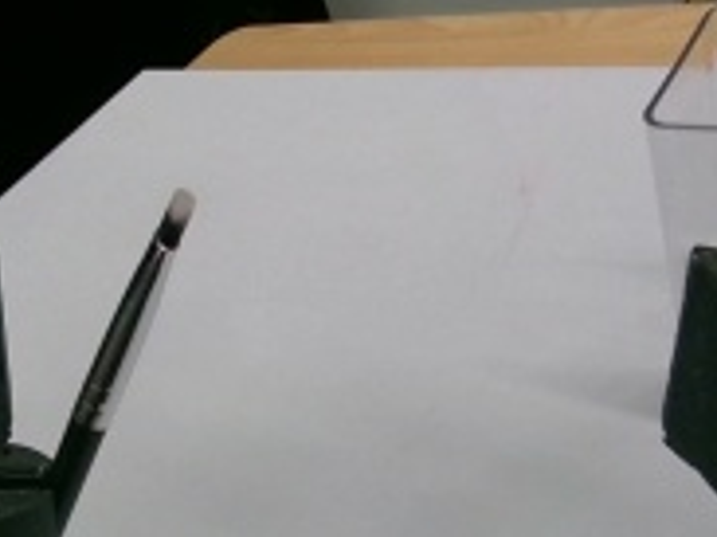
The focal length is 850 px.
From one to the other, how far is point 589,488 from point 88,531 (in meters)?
0.179

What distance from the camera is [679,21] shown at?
479 millimetres

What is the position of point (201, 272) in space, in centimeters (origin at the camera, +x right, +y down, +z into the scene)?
(-7.8, 0.2, 41.5)

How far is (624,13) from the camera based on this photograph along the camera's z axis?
1.673ft

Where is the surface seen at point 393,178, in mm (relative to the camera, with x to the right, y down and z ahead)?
(16, -44, 422)

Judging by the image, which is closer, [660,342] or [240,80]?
[660,342]

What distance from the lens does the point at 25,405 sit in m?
0.379

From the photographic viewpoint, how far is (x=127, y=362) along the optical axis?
155 millimetres

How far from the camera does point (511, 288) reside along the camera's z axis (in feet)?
1.116

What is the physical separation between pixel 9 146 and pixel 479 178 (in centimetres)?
119.7

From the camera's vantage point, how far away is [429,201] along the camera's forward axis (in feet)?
1.311

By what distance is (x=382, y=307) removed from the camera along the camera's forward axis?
355mm

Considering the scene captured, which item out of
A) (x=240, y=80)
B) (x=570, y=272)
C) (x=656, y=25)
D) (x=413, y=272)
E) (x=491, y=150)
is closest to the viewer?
(x=570, y=272)

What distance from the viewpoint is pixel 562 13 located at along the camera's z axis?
0.536 meters

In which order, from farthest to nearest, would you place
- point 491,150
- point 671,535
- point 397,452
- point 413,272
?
point 491,150 → point 413,272 → point 397,452 → point 671,535

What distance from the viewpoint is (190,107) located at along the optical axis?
56.4cm

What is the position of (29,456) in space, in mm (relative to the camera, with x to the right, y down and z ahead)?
(-69, 39, 172)

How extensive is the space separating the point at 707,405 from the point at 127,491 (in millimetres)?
267

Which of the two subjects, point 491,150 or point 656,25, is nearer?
point 491,150

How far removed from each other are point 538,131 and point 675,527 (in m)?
0.211

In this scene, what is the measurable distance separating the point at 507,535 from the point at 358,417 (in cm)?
7.3

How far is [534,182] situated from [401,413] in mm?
131

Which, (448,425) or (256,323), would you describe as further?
(256,323)
